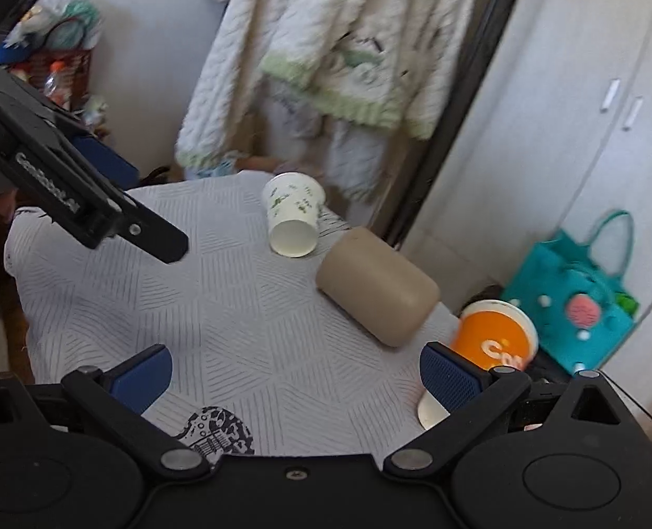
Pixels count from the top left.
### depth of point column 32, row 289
About 9.8 inches from the camera.

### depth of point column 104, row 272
About 11.8 inches from the camera.

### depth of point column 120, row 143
About 52.0 inches from the camera.

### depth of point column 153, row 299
About 11.8 inches from the camera.

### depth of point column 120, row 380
About 3.5 inches from the camera.

